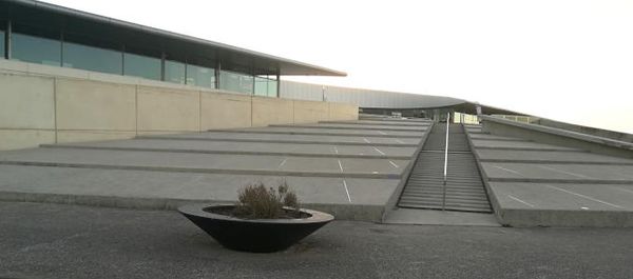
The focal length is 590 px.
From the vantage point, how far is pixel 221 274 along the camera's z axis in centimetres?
633

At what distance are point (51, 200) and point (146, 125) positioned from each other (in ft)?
34.2

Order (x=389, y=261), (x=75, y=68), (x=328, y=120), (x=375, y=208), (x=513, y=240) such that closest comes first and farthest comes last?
(x=389, y=261)
(x=513, y=240)
(x=375, y=208)
(x=75, y=68)
(x=328, y=120)

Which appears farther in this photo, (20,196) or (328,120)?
(328,120)

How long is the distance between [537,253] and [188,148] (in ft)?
39.3

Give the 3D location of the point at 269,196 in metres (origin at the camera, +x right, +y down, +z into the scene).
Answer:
(-0.62, 0.75, 7.72)

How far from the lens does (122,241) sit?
307 inches

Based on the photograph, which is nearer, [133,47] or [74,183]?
[74,183]

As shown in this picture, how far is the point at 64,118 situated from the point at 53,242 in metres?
11.5

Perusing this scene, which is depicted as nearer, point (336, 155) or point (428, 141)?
point (336, 155)

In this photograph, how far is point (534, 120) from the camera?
3534cm

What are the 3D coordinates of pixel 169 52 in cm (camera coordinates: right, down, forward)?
(-713, -424, 2847)

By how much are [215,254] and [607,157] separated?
17168 millimetres

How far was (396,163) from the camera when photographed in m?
16.1

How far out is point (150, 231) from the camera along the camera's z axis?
28.5ft

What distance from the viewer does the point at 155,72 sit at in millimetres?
27297

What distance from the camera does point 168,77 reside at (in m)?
28.0

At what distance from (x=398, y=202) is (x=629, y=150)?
1094 cm

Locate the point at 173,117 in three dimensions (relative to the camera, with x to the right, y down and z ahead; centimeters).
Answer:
(-553, -86, 2270)

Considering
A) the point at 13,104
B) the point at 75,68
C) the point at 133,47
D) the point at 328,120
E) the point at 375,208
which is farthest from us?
the point at 328,120

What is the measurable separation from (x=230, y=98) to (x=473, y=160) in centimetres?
1199

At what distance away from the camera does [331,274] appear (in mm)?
6578

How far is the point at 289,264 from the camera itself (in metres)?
6.91
